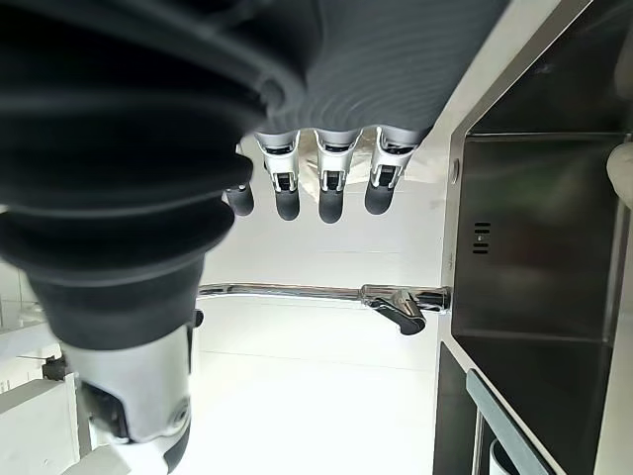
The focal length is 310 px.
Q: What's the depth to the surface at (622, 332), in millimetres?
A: Around 138 millimetres
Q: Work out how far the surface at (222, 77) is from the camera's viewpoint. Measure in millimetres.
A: Around 54 millimetres
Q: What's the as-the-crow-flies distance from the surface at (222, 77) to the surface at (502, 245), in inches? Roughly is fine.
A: Around 18 inches
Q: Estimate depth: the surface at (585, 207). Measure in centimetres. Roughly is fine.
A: Around 39 centimetres
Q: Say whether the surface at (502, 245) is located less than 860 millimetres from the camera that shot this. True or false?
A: True
